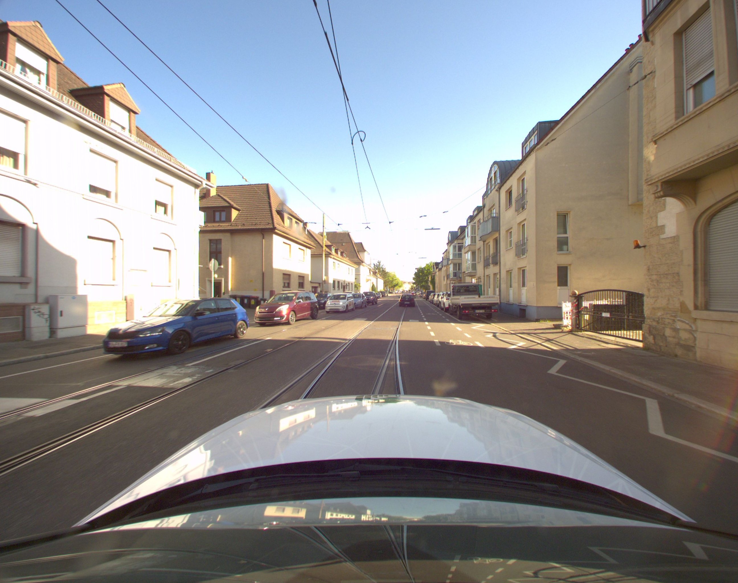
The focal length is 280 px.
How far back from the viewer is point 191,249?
15009 mm

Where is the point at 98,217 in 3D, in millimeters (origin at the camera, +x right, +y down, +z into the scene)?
(-10513, -2713, 10540)

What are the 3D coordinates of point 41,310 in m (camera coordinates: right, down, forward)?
(-10.40, 0.64, 8.65)

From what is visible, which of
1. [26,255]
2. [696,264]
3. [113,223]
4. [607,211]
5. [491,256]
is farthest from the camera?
[491,256]

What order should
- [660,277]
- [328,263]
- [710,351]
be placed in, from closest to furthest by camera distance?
[710,351] < [660,277] < [328,263]

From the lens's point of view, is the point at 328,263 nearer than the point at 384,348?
No

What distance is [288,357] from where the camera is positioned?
6451 mm

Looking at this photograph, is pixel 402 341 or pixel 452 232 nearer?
pixel 402 341

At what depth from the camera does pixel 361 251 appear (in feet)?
229

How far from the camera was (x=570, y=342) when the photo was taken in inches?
345

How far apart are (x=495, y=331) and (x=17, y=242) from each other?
16.7 metres

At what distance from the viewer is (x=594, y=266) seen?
1407 cm

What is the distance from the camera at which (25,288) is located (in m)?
8.59

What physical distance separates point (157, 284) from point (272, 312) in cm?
559

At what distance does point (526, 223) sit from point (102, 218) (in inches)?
793

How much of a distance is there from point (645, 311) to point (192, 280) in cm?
1886

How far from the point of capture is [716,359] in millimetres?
5783

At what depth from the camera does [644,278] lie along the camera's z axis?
755cm

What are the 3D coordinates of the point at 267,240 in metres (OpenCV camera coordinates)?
(-9.24, -4.21, 23.95)

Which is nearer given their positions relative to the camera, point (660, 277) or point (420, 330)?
point (660, 277)

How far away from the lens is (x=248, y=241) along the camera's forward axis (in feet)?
79.4

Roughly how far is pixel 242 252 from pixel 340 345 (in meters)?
19.5

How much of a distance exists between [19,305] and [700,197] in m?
18.2
